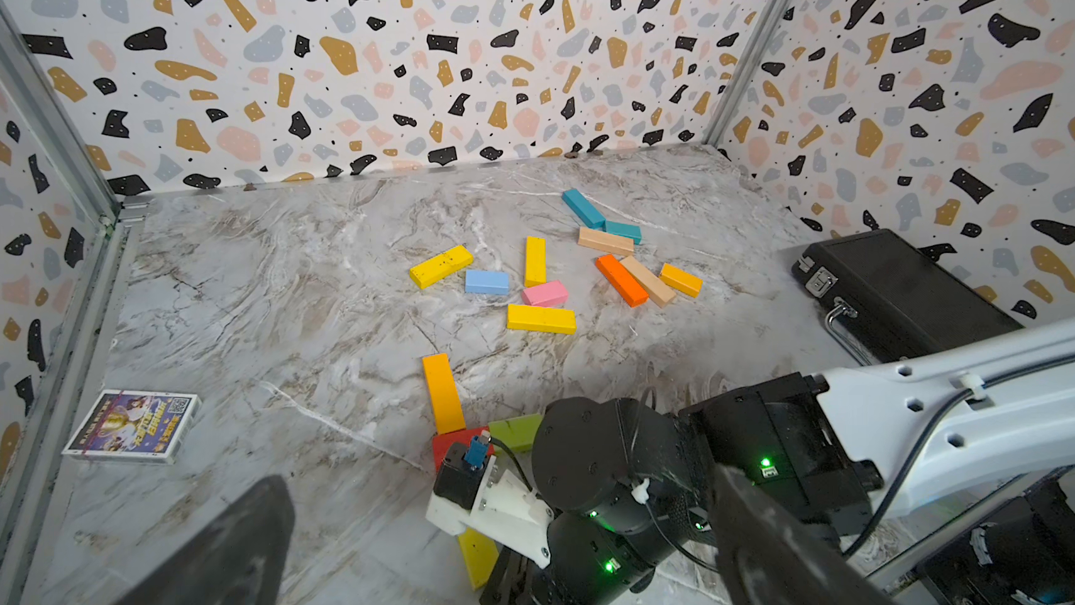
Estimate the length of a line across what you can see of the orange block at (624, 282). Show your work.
Real size: about 8.8 cm
Edge pixels: (602, 256), (642, 303)
Size in the image = sqrt((642 - 602)^2 + (303 - 256)^2) = 62 px
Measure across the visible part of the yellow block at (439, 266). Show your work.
Real size: about 9.0 cm
Edge pixels: (413, 280), (469, 252)
Size in the image = sqrt((469 - 413)^2 + (280 - 252)^2) = 63 px
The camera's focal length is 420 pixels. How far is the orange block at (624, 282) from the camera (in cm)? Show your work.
Depth = focal length * real size / size in the image = 420 * 8.8 / 62 = 59.6 cm
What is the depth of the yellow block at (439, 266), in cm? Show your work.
Depth = focal length * real size / size in the image = 420 * 9.0 / 63 = 60.0 cm
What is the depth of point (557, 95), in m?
0.813
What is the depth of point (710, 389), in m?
0.533
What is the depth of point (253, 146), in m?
0.666
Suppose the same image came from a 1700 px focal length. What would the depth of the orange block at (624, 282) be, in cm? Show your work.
Depth = focal length * real size / size in the image = 1700 * 8.8 / 62 = 241.3 cm
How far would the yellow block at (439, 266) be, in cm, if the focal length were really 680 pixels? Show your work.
Depth = focal length * real size / size in the image = 680 * 9.0 / 63 = 97.1 cm
